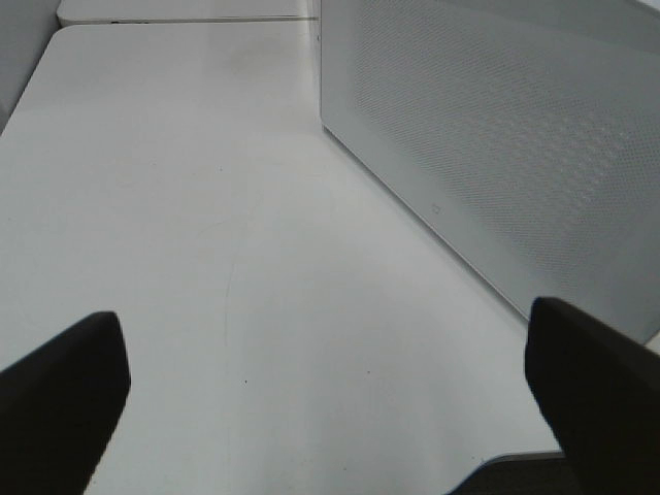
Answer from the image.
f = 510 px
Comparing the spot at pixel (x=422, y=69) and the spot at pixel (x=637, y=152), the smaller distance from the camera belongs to the spot at pixel (x=637, y=152).
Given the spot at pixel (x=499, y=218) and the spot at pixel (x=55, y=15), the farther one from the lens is the spot at pixel (x=55, y=15).
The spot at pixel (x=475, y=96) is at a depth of 34.4 centimeters.
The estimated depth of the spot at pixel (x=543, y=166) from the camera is 32.1 centimeters.
